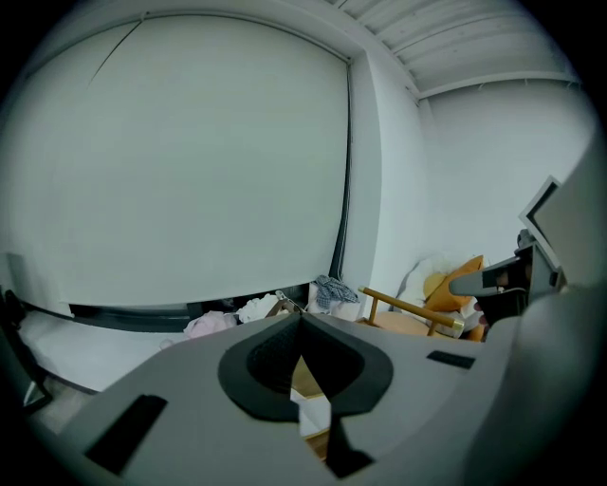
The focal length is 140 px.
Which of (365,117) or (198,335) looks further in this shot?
(365,117)

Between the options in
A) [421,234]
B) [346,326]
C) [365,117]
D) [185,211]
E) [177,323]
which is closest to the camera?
[346,326]

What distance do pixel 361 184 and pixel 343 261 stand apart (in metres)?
0.521

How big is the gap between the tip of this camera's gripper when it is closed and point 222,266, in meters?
0.621

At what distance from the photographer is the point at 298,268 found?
2.786ft

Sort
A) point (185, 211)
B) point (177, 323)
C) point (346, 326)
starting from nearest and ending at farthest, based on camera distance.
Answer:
point (346, 326) → point (185, 211) → point (177, 323)

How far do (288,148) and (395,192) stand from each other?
698mm

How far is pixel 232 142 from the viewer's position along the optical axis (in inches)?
20.42

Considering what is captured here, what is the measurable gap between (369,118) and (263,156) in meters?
0.759

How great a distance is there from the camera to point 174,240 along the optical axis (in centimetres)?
47.7

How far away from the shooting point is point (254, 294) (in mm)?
767

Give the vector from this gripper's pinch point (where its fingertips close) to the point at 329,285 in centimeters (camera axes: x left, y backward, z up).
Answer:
(-17.2, -71.9, -19.5)

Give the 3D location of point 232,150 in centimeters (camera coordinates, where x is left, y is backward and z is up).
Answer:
(29.0, -52.7, 40.8)

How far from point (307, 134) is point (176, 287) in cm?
101.8

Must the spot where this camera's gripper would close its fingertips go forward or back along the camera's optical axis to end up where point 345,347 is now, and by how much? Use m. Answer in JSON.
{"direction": "back", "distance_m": 0.047}

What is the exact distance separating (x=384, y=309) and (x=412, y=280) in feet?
1.222

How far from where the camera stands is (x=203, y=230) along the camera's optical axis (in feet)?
1.763

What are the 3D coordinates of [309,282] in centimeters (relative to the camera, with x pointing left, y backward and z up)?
(-6.7, -93.1, -25.7)

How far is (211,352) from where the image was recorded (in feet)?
0.172

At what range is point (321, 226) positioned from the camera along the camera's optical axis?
0.870 metres

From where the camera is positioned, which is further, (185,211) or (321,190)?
(321,190)

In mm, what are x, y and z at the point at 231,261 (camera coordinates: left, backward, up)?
(316, -631, -83)

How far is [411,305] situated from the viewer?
0.376 m

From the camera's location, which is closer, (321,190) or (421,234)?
(321,190)

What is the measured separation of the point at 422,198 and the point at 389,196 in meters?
0.715

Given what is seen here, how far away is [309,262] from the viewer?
0.887 m

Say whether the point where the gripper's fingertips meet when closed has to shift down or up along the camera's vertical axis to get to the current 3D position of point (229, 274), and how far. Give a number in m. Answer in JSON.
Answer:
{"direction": "down", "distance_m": 0.095}
